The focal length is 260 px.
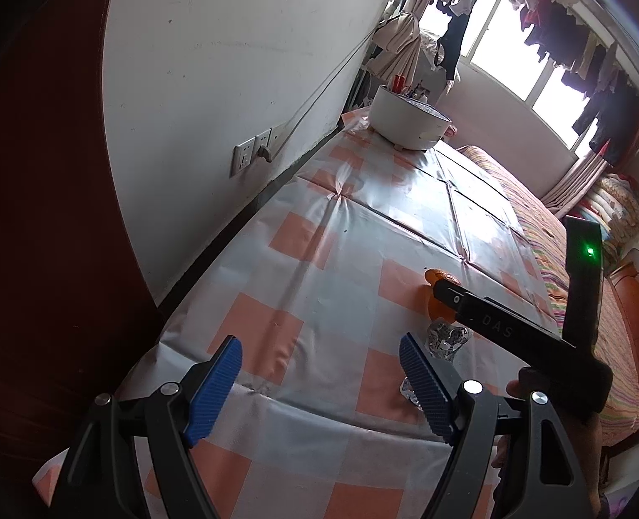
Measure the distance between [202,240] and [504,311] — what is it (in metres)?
0.62

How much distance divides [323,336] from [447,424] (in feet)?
0.43

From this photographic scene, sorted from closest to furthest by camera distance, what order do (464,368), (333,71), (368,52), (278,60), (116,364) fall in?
1. (116,364)
2. (464,368)
3. (278,60)
4. (333,71)
5. (368,52)

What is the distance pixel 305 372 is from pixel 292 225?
0.475 ft

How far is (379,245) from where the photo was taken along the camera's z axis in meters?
0.28

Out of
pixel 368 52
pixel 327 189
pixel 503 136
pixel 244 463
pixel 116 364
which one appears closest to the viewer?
pixel 244 463

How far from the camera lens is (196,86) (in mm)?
296

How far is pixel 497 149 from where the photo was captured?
6.368ft

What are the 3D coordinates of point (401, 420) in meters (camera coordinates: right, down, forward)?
(0.062, 0.121, 0.159)

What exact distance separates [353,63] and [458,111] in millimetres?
1504

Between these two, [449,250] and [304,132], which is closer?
[449,250]

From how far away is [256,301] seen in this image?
18.8 centimetres

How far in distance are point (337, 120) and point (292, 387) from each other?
148.4cm

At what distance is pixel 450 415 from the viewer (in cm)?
6.3

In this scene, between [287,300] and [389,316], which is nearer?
[287,300]

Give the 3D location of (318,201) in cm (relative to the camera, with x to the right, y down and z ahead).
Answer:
(-0.1, -6.8, 29.4)

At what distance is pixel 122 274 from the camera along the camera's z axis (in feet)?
0.47

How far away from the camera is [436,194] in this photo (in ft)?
1.42

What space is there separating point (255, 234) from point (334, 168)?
0.19 m

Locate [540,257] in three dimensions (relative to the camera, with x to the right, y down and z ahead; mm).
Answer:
(600, -12, 502)

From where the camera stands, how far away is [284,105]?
0.63 metres

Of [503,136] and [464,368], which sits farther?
[503,136]

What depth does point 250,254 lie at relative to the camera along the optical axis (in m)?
0.21
